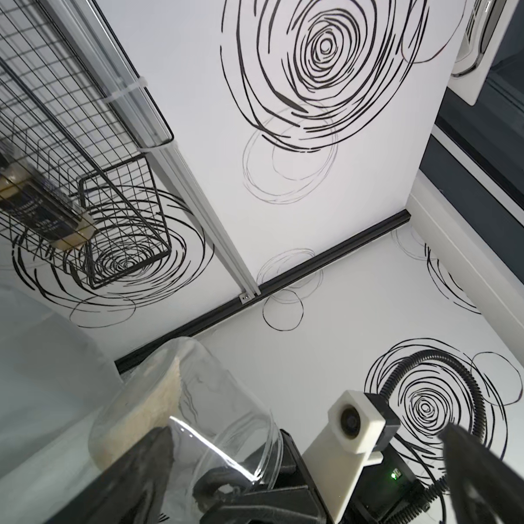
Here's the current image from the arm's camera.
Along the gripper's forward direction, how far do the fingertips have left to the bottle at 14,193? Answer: Roughly 14.6 centimetres.
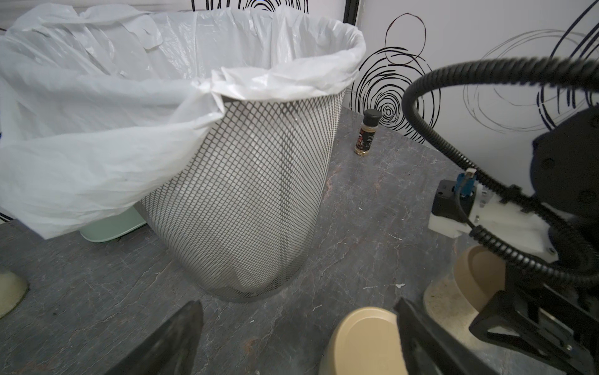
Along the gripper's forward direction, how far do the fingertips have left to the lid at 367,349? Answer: Roughly 3.7 centimetres.
